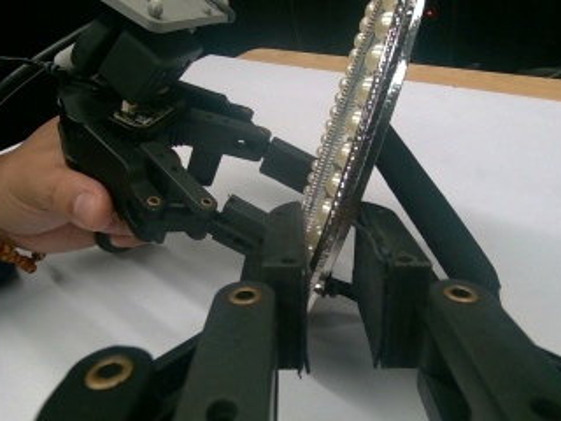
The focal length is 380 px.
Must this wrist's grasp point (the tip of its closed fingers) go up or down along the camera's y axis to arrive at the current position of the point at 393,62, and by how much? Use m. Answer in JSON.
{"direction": "up", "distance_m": 0.039}

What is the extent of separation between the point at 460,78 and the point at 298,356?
1.487ft

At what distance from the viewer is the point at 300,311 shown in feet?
0.246

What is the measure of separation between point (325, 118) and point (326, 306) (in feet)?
0.742

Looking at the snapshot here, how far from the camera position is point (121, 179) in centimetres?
17.6

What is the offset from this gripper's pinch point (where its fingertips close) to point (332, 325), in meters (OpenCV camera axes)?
(0.015, 0.056, 0.092)

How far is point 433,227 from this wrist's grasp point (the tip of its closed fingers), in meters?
0.061

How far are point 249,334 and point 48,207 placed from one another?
0.571ft

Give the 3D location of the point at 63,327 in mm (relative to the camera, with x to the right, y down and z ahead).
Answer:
(-131, 71, 235)

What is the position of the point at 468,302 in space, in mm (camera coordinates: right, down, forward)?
(33, 16, 65)

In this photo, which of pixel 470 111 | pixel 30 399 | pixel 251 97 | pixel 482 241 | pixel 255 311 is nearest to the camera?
pixel 255 311

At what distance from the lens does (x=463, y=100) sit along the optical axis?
14.53 inches

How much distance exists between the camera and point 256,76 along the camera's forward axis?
50.9cm

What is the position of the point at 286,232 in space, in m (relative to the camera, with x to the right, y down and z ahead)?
(0.002, 0.005, 0.087)

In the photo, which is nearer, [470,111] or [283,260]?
[283,260]

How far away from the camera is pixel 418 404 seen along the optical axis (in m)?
0.166

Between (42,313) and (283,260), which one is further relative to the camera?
(42,313)

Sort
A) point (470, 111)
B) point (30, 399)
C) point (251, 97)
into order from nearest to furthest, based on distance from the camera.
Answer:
point (30, 399), point (470, 111), point (251, 97)

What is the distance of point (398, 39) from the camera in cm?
8.1

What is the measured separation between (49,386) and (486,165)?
0.318 m

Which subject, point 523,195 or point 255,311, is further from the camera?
point 523,195

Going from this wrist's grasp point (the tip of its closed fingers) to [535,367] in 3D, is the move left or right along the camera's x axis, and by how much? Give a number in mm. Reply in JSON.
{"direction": "right", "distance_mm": 21}

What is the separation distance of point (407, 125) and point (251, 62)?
0.297 meters

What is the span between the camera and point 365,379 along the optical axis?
0.179 metres

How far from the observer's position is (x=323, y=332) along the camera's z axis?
20.2cm

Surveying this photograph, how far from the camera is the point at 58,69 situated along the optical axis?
0.184m
